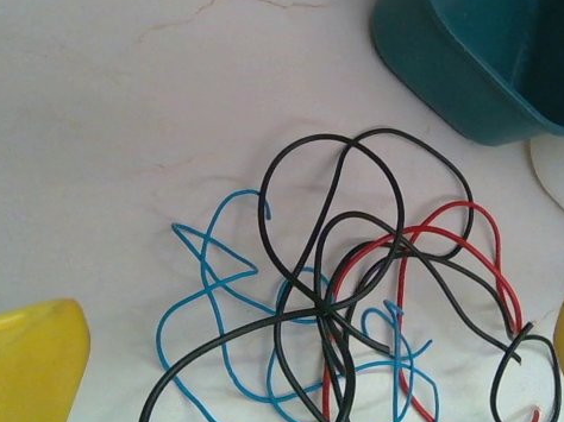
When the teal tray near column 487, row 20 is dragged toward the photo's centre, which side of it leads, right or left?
left
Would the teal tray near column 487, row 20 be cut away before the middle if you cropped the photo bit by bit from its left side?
no
